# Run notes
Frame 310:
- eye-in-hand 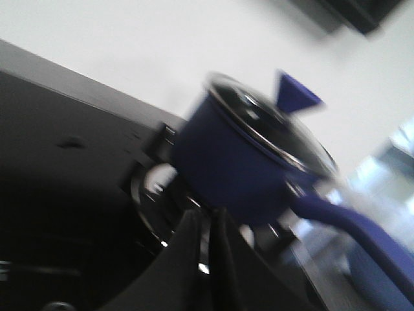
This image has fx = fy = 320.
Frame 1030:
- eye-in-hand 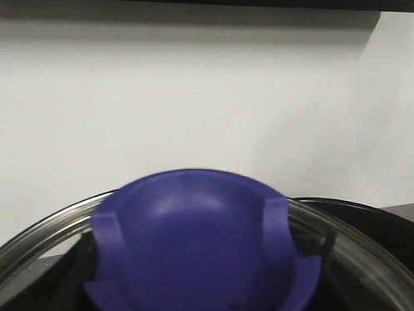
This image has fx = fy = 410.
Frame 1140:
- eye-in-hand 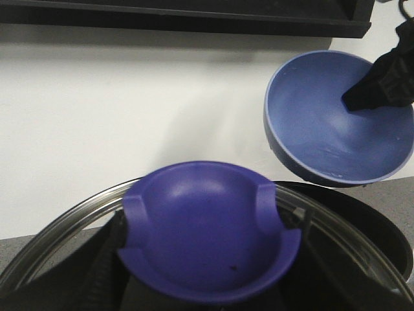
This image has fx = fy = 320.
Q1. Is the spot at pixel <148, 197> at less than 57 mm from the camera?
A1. no

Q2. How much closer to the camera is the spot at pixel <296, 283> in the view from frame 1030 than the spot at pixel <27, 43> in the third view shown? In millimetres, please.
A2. 304 mm

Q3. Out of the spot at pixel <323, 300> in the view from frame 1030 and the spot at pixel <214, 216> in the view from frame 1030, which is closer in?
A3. the spot at pixel <323, 300> in the view from frame 1030

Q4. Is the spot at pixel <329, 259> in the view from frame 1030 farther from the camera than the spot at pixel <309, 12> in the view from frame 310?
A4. no

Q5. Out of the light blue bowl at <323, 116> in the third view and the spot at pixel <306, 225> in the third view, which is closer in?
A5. the spot at pixel <306, 225> in the third view

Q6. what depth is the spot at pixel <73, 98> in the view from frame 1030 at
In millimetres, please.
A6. 453 mm

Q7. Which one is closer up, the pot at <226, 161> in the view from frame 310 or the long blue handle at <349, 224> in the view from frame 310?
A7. the long blue handle

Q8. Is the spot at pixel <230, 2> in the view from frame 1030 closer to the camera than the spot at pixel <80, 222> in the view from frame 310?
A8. no

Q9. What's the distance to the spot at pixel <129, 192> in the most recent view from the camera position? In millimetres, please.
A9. 112 mm

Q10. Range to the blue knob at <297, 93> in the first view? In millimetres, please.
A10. 308 mm

